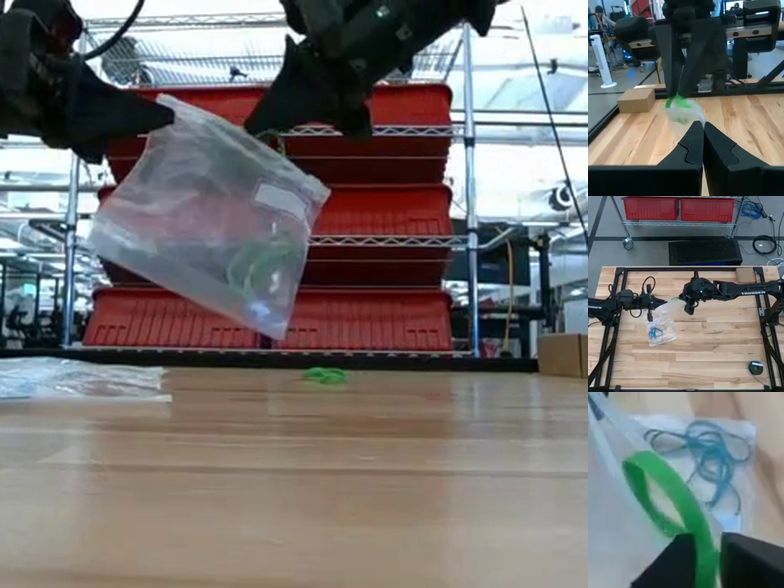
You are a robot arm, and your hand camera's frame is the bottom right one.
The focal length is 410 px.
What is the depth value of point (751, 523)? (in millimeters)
356 millimeters.
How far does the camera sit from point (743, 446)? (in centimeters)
40.5 centimeters.
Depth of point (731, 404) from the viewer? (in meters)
0.440 meters.
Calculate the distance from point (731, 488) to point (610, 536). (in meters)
0.116 meters.
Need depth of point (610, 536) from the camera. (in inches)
13.7 inches.
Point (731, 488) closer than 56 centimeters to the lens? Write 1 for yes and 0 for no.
1
